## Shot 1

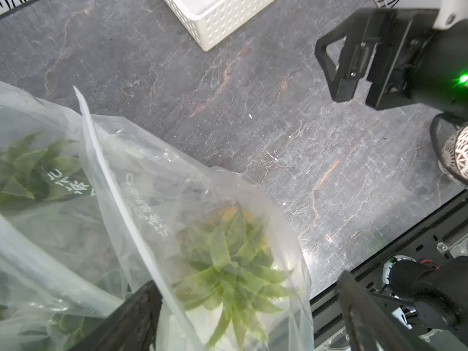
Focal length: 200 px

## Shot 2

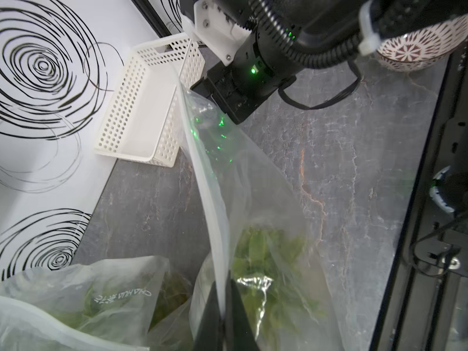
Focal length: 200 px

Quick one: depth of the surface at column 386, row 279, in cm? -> The surface at column 386, row 279 sits about 29.1 cm away.
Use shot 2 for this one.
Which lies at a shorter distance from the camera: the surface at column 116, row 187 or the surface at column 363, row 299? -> the surface at column 363, row 299
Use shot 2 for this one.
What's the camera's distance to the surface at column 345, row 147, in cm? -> About 36.1 cm.
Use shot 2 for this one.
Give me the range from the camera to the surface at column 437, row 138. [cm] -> 31.3 cm.
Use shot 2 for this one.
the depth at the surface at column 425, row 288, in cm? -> The surface at column 425, row 288 sits about 27.3 cm away.
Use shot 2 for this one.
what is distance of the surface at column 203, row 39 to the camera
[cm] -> Approximately 22.2 cm.
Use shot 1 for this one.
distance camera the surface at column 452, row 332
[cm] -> Its depth is about 21.3 cm.
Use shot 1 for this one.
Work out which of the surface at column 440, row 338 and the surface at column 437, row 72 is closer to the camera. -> The surface at column 437, row 72, by the look of it.
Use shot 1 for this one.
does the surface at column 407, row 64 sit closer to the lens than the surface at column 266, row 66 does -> yes
